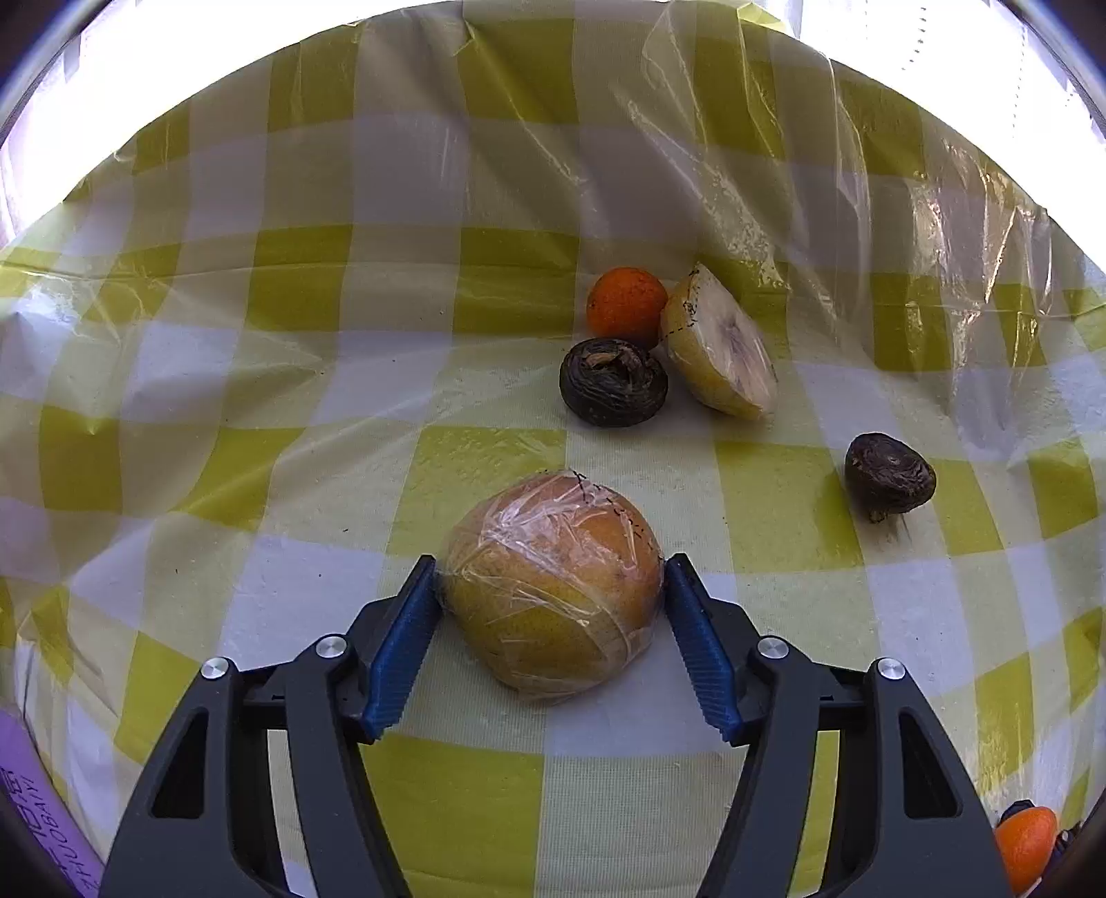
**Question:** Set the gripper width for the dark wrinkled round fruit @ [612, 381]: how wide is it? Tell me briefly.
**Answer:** roughly 4.1 centimeters

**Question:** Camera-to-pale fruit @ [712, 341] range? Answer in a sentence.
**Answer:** It's 14.2 centimeters away.

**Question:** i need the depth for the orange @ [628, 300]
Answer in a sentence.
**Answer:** The depth is 16.6 centimeters.

